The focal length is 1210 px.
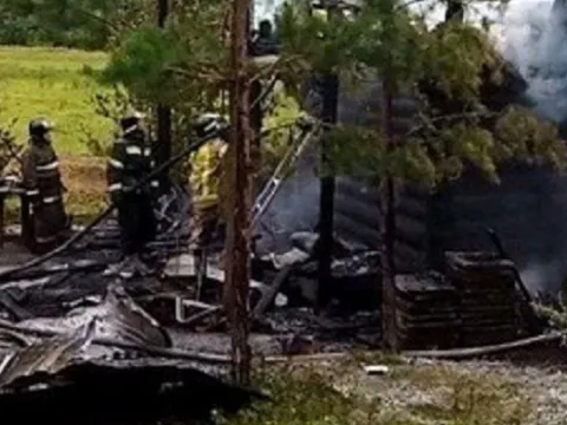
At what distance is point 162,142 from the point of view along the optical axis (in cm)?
1412

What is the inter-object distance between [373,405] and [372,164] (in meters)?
1.40

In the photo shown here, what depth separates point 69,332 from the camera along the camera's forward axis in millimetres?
8243

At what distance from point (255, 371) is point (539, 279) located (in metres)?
6.00

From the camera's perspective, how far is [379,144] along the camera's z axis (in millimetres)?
7154

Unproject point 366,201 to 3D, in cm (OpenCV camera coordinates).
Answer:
(91, -13, 1327)

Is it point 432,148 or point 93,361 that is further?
point 432,148

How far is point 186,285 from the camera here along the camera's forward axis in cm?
1151

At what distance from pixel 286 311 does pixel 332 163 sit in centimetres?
438

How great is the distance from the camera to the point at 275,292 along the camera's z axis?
11.3 metres

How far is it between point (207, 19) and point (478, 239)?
5.45 meters

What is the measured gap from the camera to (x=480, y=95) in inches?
434

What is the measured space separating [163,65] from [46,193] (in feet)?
27.4

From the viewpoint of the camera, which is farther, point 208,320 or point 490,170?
point 208,320

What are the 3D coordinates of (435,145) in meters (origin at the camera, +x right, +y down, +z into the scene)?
(1.03, -0.46, 8.22)

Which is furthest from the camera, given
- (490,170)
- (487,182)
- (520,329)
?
(487,182)

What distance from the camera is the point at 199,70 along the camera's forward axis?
21.3ft

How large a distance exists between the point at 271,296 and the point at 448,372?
3.49 metres

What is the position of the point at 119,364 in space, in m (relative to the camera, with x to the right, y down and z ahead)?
(-0.82, 0.75, 6.02)

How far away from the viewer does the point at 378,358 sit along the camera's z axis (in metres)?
8.50

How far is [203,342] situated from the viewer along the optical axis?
9784 millimetres

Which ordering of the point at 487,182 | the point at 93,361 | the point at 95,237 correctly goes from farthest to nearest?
the point at 95,237 → the point at 487,182 → the point at 93,361

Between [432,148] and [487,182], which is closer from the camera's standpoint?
[432,148]
